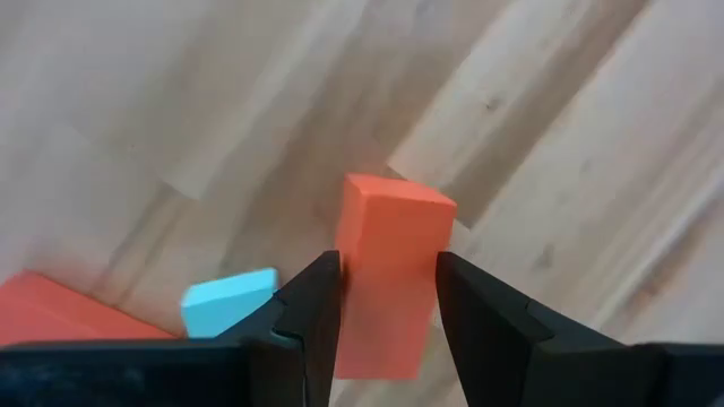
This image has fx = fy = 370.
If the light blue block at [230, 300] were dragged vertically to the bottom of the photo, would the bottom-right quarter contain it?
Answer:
No.
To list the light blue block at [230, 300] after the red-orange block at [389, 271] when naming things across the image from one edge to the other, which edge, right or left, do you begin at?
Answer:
Right.
